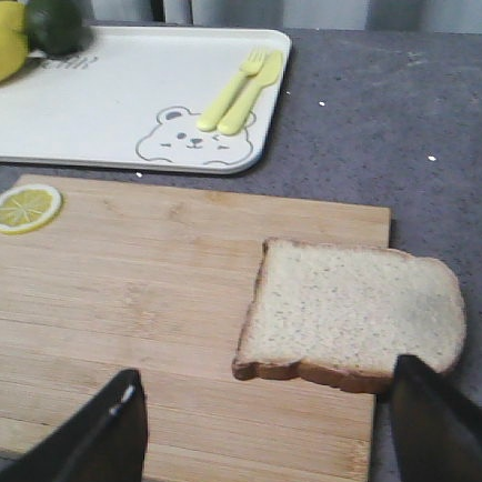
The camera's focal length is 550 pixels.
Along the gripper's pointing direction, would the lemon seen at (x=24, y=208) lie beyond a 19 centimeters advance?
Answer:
Yes
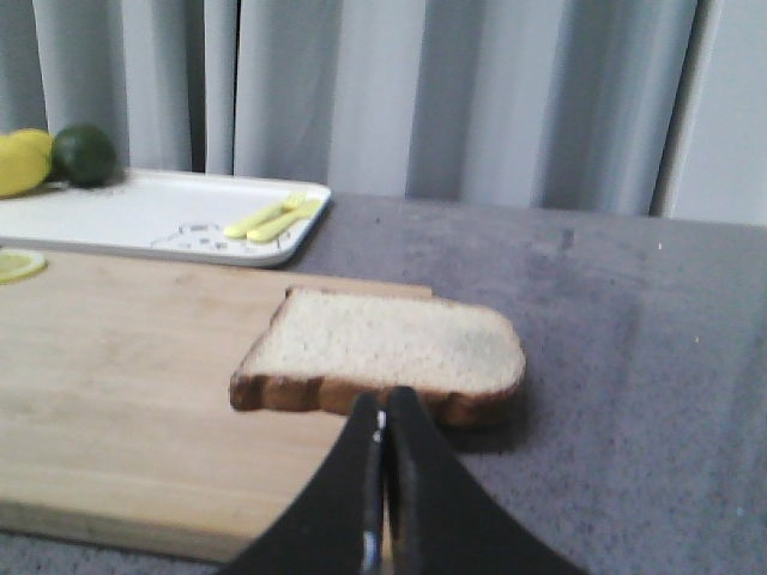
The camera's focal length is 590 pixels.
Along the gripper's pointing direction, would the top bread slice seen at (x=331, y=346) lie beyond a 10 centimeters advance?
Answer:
Yes
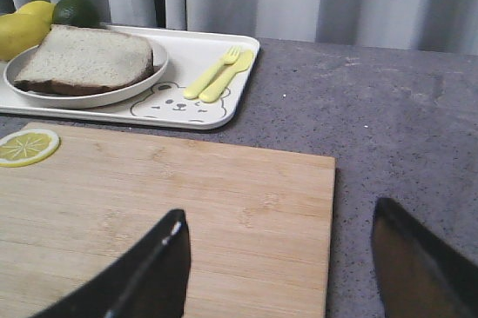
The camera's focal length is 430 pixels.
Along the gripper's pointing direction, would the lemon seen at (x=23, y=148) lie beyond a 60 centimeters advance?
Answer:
No
